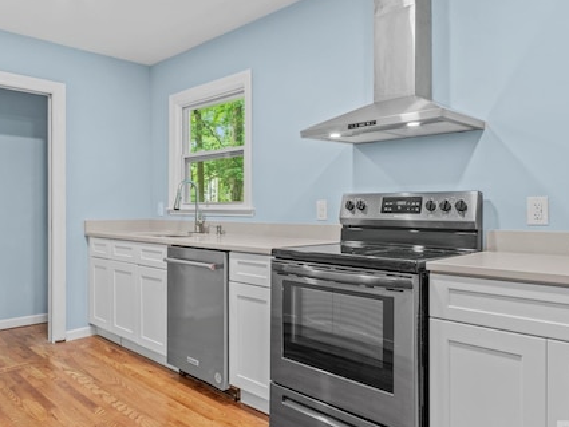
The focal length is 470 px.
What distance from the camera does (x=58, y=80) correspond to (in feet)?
12.5

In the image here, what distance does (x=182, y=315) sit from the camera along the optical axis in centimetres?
293

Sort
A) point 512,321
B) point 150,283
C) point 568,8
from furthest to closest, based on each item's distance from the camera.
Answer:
point 150,283 → point 568,8 → point 512,321

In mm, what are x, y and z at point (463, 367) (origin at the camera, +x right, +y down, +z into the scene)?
(637, 549, 1712)

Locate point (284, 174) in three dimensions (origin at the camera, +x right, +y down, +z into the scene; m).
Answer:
(0.00, -0.26, 3.18)

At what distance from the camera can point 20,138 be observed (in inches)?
169

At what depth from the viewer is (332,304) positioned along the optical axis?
2037 mm

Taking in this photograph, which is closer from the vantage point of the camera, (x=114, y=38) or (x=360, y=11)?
(x=360, y=11)

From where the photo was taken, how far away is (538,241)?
2.08 meters

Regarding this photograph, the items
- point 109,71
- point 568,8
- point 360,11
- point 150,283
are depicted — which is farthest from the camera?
point 109,71

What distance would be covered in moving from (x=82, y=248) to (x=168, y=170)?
99 cm

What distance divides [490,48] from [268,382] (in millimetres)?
1945

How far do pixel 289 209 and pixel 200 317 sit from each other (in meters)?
0.91

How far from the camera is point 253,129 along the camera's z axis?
11.1 feet

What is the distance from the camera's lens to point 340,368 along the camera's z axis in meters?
2.00

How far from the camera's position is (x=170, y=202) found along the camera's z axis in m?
4.24

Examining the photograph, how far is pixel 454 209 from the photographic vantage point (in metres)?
2.26

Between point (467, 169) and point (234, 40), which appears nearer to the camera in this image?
point (467, 169)

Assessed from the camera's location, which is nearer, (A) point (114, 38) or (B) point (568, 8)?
(B) point (568, 8)

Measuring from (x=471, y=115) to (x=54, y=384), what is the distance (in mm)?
2831

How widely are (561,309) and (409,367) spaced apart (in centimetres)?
56

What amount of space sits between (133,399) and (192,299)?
647 millimetres

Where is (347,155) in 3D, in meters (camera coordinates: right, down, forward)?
(0.37, -0.34, 2.81)
